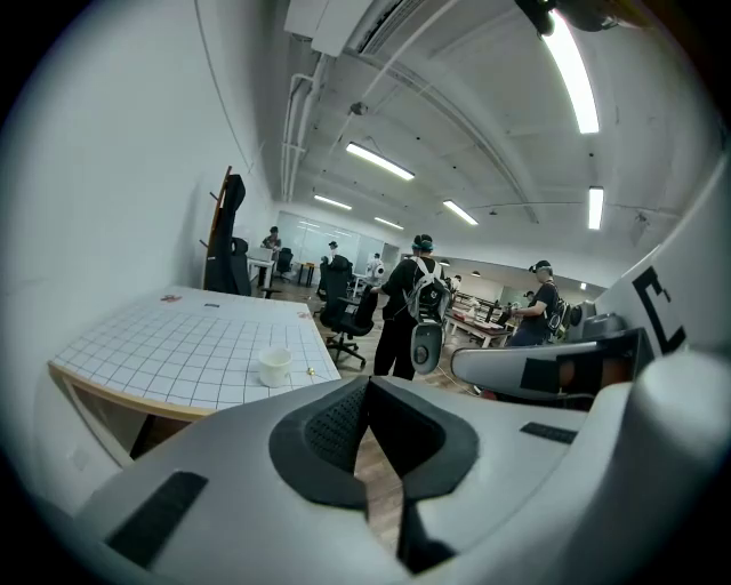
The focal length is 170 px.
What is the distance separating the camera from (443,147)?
98.63 inches

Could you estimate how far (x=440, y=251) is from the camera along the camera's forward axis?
548.2 centimetres

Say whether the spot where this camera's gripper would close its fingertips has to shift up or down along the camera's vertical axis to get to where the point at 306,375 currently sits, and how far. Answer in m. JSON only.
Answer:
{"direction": "down", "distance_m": 0.235}

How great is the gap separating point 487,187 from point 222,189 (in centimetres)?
471.0

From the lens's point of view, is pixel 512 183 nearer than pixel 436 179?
Yes

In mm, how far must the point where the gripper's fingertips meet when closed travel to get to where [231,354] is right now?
641

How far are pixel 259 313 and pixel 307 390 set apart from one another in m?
1.006

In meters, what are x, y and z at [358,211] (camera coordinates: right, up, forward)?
(-0.277, 2.722, 5.666)

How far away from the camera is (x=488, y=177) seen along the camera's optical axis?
277.7 centimetres

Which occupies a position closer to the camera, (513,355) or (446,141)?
(513,355)

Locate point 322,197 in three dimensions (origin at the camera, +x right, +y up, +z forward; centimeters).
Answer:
(-136.3, 294.0, 495.9)

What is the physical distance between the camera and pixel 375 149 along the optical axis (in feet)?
10.439

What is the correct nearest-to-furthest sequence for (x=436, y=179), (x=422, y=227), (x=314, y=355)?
(x=314, y=355)
(x=436, y=179)
(x=422, y=227)

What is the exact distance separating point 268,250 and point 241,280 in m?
2.182

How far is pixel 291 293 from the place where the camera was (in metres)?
4.349

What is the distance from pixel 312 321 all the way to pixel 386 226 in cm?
555.0

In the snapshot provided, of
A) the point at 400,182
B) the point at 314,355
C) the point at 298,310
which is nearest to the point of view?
the point at 314,355

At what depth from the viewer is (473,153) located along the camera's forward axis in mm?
2326

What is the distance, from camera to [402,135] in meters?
2.534

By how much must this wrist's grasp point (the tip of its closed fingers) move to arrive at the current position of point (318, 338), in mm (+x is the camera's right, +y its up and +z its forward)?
(-244, -185, 707)

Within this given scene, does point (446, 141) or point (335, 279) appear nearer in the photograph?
point (335, 279)

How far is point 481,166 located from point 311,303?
15.223ft

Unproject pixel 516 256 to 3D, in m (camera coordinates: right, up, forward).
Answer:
(4.054, 0.915, 3.736)

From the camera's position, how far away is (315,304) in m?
3.918

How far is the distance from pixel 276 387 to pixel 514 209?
17.905 ft

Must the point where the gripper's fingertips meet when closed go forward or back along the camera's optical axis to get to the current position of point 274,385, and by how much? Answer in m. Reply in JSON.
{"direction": "forward", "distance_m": 0.320}

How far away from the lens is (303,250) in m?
5.501
